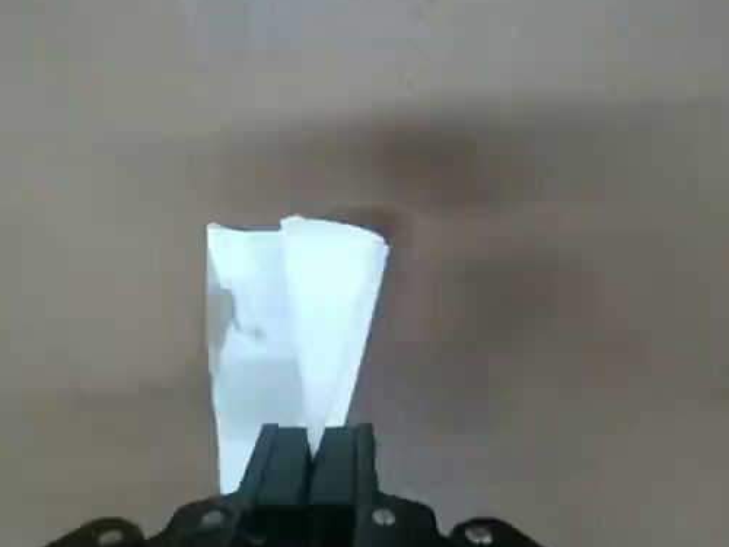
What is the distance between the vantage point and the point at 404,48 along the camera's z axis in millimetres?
175

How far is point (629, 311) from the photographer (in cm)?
19.7

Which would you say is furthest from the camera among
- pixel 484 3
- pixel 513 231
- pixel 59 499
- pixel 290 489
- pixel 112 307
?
pixel 59 499

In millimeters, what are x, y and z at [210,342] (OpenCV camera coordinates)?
(-59, 26, 216)

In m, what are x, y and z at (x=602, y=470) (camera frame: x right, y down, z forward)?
(0.092, 0.076, 0.218)

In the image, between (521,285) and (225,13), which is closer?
(225,13)

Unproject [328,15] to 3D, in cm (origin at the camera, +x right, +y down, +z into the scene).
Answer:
(-1.1, -8.0, 17.4)

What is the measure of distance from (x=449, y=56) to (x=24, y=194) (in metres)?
0.158

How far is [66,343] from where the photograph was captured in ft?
0.728

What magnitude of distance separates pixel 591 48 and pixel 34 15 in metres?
0.178

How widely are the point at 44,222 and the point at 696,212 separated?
8.94 inches

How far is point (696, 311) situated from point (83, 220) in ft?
0.719

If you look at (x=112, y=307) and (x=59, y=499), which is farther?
(x=59, y=499)

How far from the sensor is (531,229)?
7.49 inches

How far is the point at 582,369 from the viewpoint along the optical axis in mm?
205

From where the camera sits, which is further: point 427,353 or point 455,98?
point 427,353

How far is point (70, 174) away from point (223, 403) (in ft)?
0.337

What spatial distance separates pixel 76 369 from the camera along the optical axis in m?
0.225

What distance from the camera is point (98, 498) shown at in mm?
247

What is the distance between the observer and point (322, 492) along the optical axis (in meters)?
0.112

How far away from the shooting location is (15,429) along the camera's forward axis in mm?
239

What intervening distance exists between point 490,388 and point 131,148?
0.155 m

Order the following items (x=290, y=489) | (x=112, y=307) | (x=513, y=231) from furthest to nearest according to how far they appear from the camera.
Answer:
(x=112, y=307)
(x=513, y=231)
(x=290, y=489)
